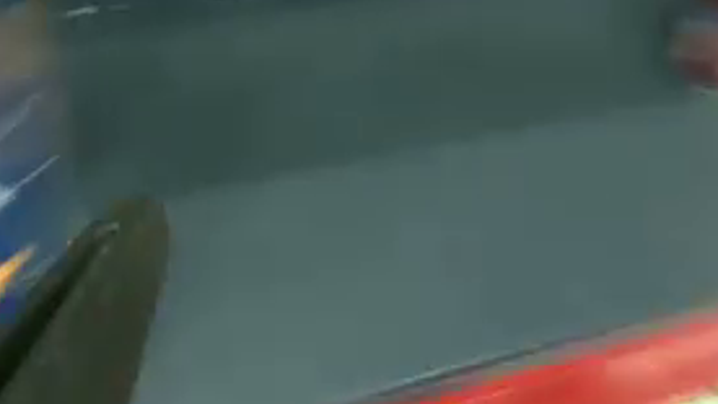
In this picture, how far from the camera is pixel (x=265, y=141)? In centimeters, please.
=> 44.0 cm
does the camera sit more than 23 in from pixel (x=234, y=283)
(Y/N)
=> N
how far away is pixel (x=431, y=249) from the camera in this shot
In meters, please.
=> 0.388 m
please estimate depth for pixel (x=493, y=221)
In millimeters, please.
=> 402 mm
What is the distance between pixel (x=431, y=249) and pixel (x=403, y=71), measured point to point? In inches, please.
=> 5.5 in
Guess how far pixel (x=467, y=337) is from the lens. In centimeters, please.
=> 35.0 cm
